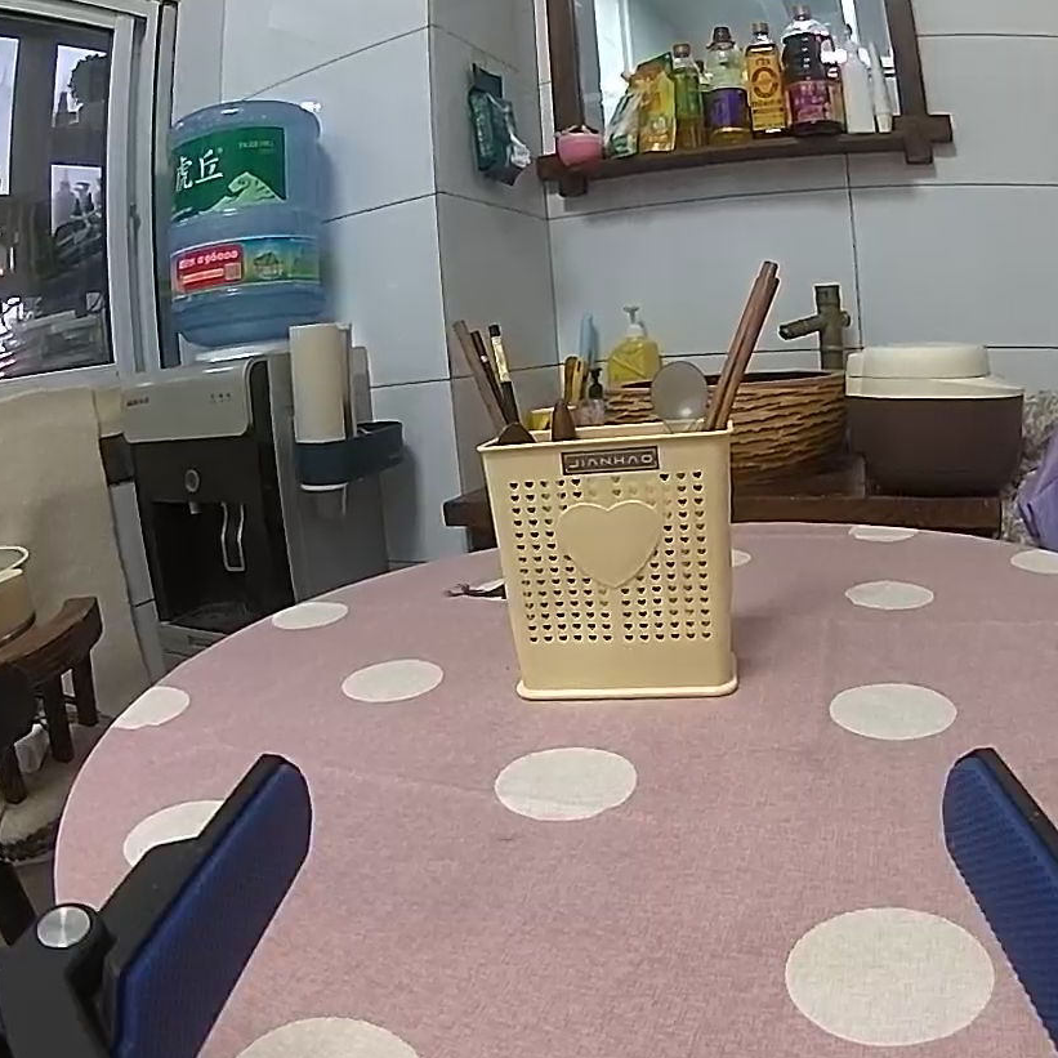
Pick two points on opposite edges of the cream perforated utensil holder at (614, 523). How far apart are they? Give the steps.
True size ≈ 12.9 cm
Edges: (503, 564), (730, 558)
Apparent size = √((730 − 503)² + (564 − 558)²) = 227 px
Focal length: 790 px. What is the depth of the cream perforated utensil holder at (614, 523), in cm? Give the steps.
Distance = focal length × true size ÷ apparent size = 790 × 12.9 ÷ 227 = 44.9 cm
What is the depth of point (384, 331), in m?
1.217
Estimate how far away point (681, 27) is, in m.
1.318
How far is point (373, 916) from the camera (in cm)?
27.4
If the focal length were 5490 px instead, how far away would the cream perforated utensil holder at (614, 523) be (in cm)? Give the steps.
Distance = focal length × true size ÷ apparent size = 5490 × 12.9 ÷ 227 = 312.0 cm
